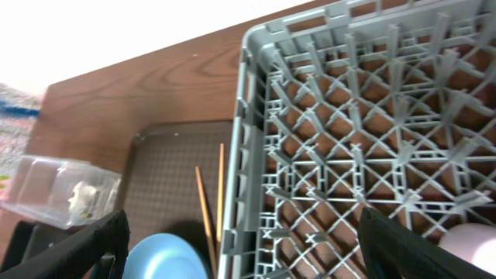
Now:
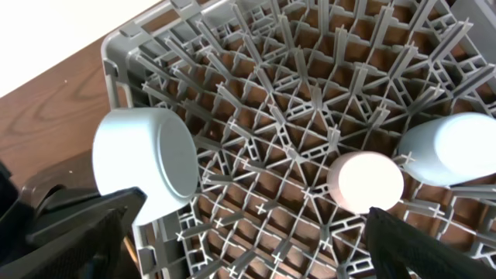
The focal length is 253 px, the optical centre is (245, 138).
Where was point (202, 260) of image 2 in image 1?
[270, 262]
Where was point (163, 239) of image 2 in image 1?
[244, 228]
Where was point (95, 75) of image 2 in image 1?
[222, 57]
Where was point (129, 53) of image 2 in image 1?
[263, 46]
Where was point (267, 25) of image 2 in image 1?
[417, 54]
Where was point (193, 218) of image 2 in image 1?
[274, 219]
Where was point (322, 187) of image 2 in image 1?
hidden
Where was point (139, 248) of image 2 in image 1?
[226, 228]
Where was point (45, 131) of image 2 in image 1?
[166, 92]
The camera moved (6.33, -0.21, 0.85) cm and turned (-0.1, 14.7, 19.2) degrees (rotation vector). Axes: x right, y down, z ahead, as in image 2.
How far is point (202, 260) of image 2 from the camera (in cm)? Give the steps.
Same point in image 1: (270, 262)
Lens distortion: small
Without the rotation = (270, 262) rotated by (0.1, -14.7, -19.2) degrees = (245, 256)
Disparity in x = 245 − 202 = 43 px
Pixels from centre = 245 − 245 = 0 px
Depth = (focal length × move right − pixels from centre × move ahead) ÷ disparity = (253 × 6.33 − 0 × 0.85) ÷ 43 = (1601.49 − 0) ÷ 43 = 1601.49 ÷ 43 = 37.2 cm
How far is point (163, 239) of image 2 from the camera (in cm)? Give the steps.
Same point in image 1: (244, 228)
Lens distortion: small
Without the rotation = (244, 228) rotated by (0.1, -14.7, -19.2) degrees = (210, 235)
Disparity in x = 210 − 163 = 47 px
Pixels from centre = 210 − 245 = -35 px
Depth = (focal length × move right − pixels from centre × move ahead) ÷ disparity = (253 × 6.33 − (-35) × 0.85) ÷ 47 = (1601.49 − (-29.75)) ÷ 47 = 1631.24 ÷ 47 = 34.7 cm
